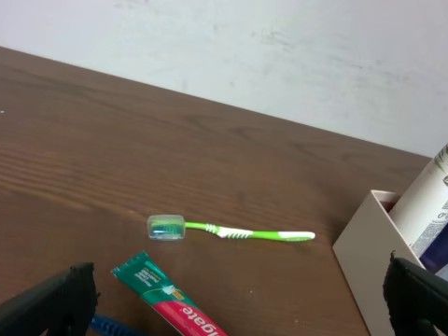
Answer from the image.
<question>To hold on to the red-green toothpaste tube with a single half-width crop, which side should I cut away, right or left?</question>
<answer>right</answer>
<question>If someone wants to set a spoon beside the red-green toothpaste tube on the same side as the gripper, which side, left or right, in the camera's view should they use?</question>
<answer>right</answer>
